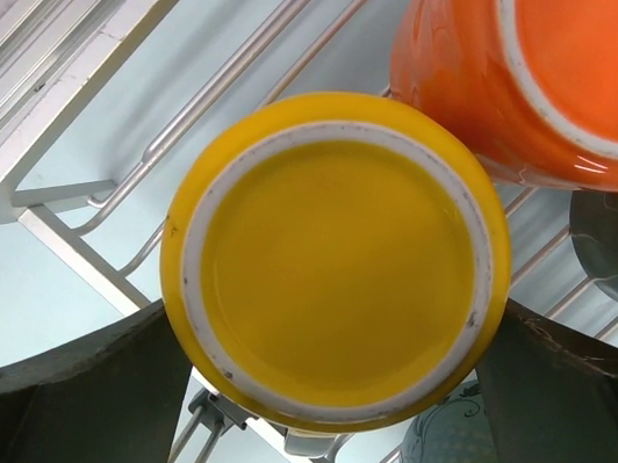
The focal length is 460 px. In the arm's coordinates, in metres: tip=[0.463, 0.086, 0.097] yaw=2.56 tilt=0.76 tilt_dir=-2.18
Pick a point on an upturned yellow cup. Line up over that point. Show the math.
Upturned yellow cup: pixel (333, 272)
Spot straight below the gripper: (331, 294)
Error right in the picture: about 0.000 m
Error up in the picture: about 0.017 m
Picture right, in the arm's axes = (cos(yaw), sin(yaw)) = (cos(2.56), sin(2.56)) = (-0.836, 0.549)
Picture up, in the arm's axes = (-sin(yaw), cos(yaw)) = (-0.549, -0.836)
Move = error right * picture right + error up * picture up = 0.000 * (-0.836, 0.549) + 0.017 * (-0.549, -0.836) = (-0.009, -0.014) m
Target = tip + move = (0.463, 0.086) + (-0.009, -0.014) = (0.454, 0.072) m
Length of the move = sqrt((-0.009)^2 + (-0.014)^2) = 0.017 m
Lined up before moving (within 0.02 m)? 0.017 < 0.02, so yes
